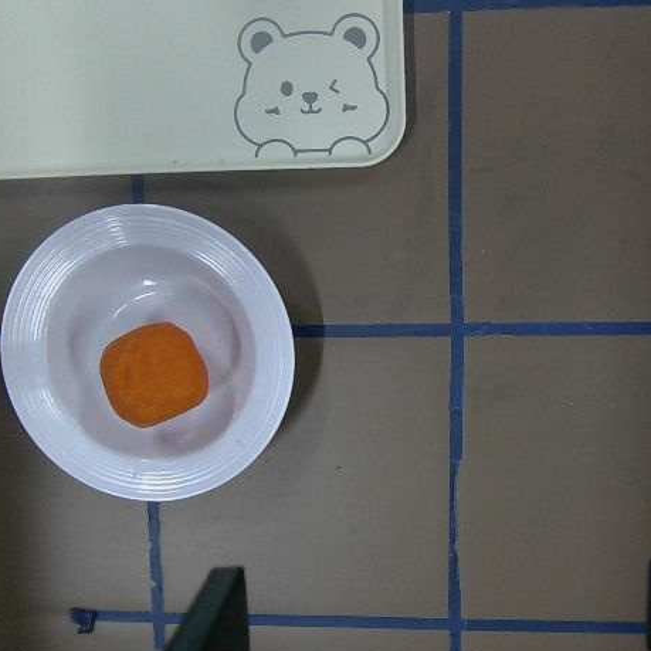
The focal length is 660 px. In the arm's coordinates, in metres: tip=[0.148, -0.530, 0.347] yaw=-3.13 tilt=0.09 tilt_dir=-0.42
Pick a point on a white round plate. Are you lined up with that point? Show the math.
White round plate: at (125, 268)
Spot straight below the gripper: (448, 390)
Offset right in the image ≈ -0.239 m
Offset up in the image ≈ 0.097 m
Image right, in the arm's axes = (cos(yaw), sin(yaw)) = (cos(-3.13), sin(-3.13)) = (-1.000, -0.012)
Image up, in the arm's axes = (-sin(yaw), cos(yaw)) = (0.012, -1.000)
Move = offset right * image right + offset up * image up = -0.239 * (-1.000, -0.012) + 0.097 * (0.012, -1.000) = (0.240, -0.094) m
New position = tip + move = (0.148, -0.530) + (0.240, -0.094) = (0.388, -0.624) m
Distance to move = sqrt(0.240^2 + (-0.094)^2) = 0.258 m
Lined up (within 0.02 m)? 0.258 >= 0.02, so no
